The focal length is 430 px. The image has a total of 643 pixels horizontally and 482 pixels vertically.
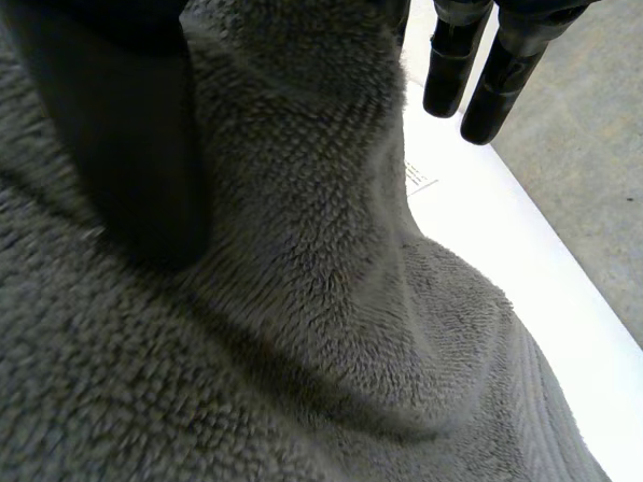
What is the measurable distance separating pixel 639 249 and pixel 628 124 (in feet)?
0.610

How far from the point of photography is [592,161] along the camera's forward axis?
0.627 meters

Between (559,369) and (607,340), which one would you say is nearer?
(559,369)

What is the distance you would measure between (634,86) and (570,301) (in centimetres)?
36.2

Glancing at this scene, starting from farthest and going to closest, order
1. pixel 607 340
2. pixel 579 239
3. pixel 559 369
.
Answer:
pixel 579 239 → pixel 607 340 → pixel 559 369

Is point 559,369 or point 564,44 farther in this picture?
point 564,44

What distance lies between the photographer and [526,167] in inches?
28.35

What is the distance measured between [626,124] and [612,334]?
313 millimetres

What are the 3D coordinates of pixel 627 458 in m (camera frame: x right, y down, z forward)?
(0.224, 0.160, 0.316)

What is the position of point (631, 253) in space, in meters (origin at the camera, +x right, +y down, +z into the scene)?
(0.399, 0.016, 0.549)

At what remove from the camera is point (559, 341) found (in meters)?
0.382

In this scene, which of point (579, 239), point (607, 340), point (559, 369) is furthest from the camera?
point (579, 239)

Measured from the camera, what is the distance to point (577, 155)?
64.9cm

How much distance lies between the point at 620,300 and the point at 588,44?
42.5cm

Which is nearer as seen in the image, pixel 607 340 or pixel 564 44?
pixel 607 340

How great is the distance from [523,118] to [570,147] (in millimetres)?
118

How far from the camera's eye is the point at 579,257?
602mm

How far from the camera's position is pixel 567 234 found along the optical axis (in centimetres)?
62.8

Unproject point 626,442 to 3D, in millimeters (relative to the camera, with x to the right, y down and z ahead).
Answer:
(235, 156, 332)

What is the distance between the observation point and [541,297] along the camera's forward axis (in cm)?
42.9

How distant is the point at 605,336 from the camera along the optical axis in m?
0.465

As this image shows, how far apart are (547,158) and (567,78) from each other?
5.66 inches

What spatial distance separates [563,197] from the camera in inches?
25.50
